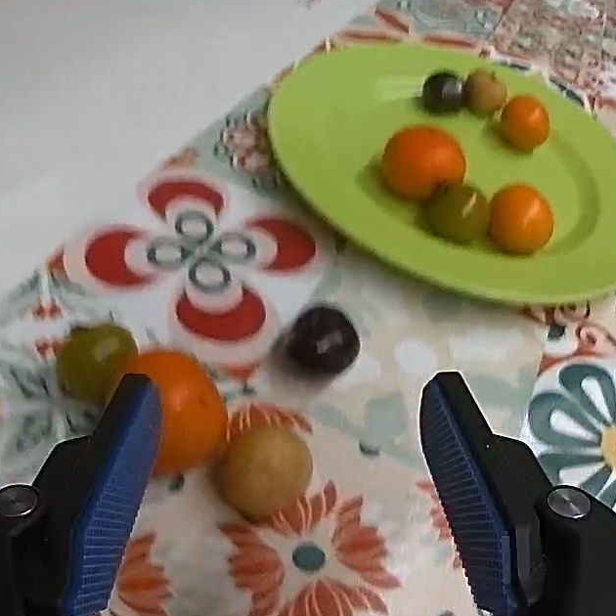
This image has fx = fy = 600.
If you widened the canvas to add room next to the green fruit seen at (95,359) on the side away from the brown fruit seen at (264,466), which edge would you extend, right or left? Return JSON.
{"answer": "left"}
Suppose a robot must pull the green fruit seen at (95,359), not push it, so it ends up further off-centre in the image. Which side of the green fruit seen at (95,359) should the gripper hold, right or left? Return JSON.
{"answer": "left"}
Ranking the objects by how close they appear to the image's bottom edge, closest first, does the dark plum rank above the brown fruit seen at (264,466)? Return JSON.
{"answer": "no"}
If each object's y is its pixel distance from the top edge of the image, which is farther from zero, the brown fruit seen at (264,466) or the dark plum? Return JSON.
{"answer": "the brown fruit"}
